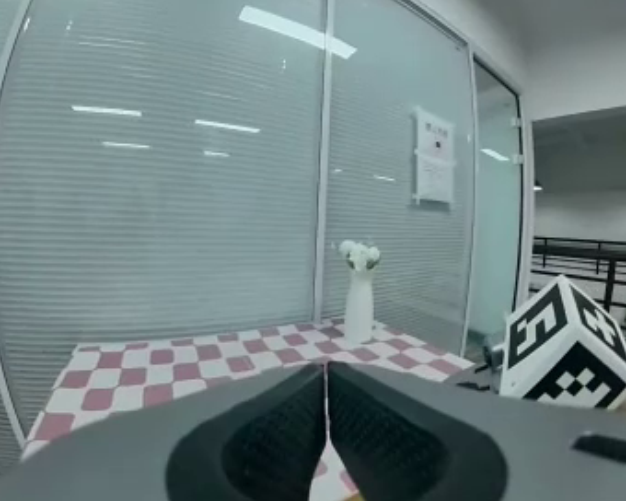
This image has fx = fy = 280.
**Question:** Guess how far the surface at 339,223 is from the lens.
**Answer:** 105.5 centimetres

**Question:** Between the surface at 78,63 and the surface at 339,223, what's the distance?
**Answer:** 103.3 centimetres

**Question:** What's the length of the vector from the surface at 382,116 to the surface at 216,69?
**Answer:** 70.6 centimetres

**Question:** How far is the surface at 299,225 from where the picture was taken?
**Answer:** 97.8 centimetres

